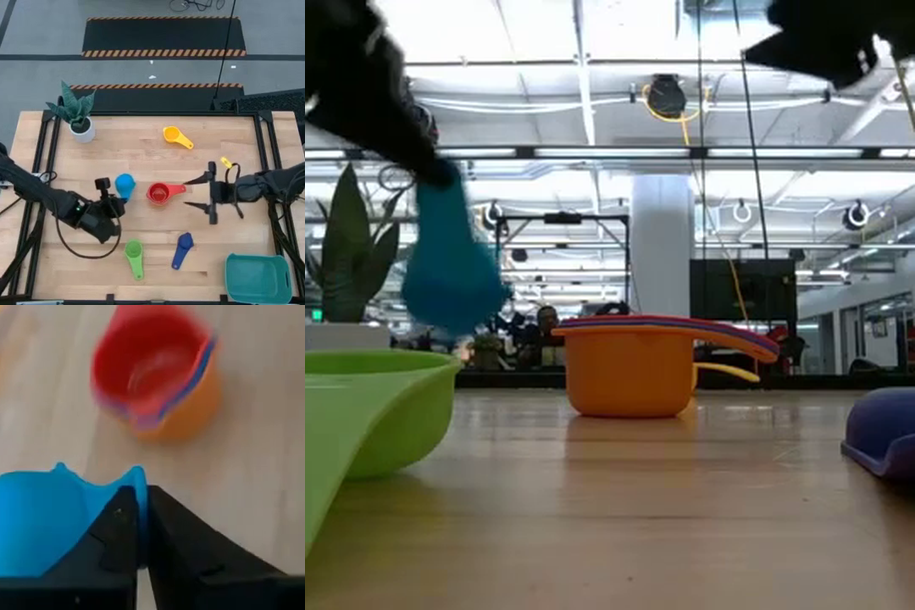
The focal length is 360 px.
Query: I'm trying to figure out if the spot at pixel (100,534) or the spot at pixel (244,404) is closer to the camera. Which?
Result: the spot at pixel (100,534)
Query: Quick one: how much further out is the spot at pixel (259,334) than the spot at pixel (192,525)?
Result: 7.4 inches
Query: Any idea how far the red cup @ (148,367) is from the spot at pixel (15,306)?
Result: 8.8 inches
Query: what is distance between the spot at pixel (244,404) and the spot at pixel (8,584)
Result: 9.4 inches
